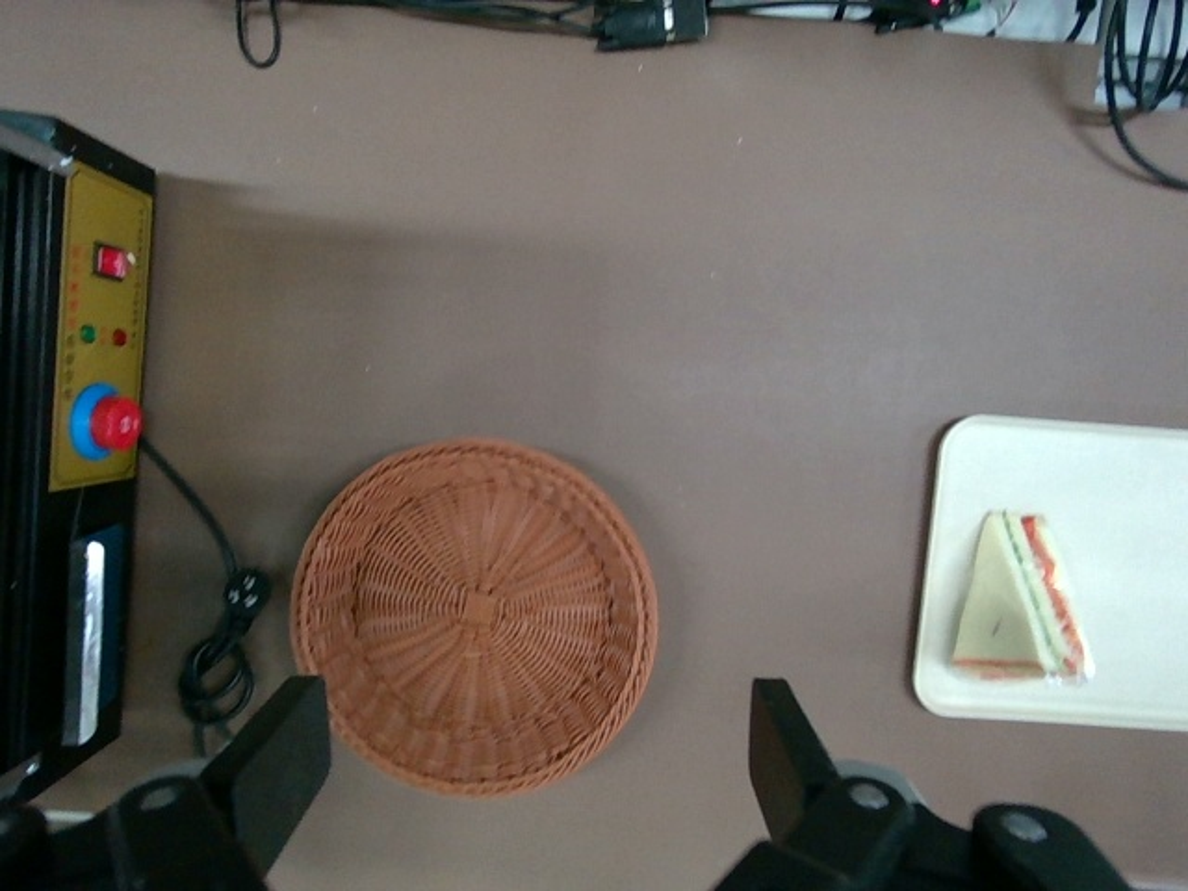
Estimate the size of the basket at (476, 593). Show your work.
Real size ≈ 28.9 cm
Opposite edges: (292, 618), (656, 618)
Size in the image = 656 - 292 = 364 px
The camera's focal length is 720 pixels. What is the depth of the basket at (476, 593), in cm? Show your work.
Distance from the camera = focal length · real size / size in the image = 720 · 28.9 / 364 = 57.2 cm
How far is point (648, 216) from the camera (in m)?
0.60
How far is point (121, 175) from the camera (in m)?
0.54
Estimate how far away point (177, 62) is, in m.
0.59
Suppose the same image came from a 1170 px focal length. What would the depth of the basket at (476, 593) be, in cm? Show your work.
Distance from the camera = focal length · real size / size in the image = 1170 · 28.9 / 364 = 92.9 cm
